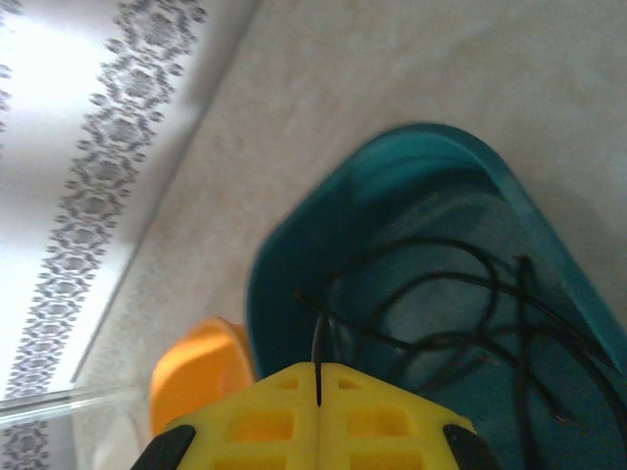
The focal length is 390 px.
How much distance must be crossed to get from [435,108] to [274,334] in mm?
160

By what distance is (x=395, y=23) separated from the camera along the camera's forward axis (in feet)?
0.80

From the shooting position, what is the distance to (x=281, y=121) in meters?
0.32

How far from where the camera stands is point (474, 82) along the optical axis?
0.20 metres

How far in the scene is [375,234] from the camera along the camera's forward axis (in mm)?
229

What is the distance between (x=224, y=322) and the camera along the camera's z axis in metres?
0.25

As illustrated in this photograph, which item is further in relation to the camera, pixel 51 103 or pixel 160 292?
pixel 160 292

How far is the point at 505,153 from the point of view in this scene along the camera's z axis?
188 millimetres

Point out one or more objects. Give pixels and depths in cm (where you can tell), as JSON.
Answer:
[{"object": "teal tray", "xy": [284, 264], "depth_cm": 22.8}, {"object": "thin dark cable", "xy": [446, 275]}]

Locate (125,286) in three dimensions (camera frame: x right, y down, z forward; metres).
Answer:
(-0.284, 0.072, 0.581)

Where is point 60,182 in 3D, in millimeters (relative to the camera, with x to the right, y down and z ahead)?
(-290, -65, 437)

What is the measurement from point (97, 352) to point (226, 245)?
46.1 centimetres

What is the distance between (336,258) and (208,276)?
0.20 m

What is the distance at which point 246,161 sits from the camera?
358mm

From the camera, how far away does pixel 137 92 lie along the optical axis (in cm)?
39.3

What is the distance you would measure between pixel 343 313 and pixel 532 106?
15.6cm

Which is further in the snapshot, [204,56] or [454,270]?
[204,56]
